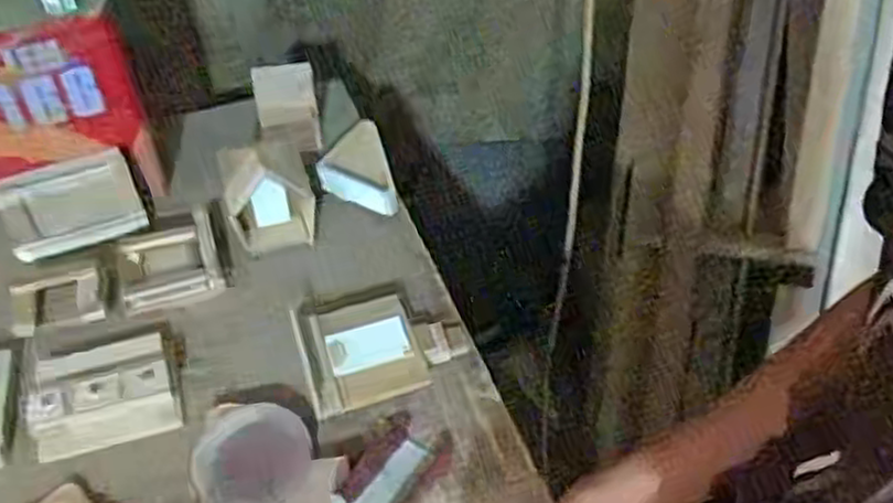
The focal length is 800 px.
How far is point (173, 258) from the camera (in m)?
0.783
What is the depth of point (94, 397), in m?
0.688
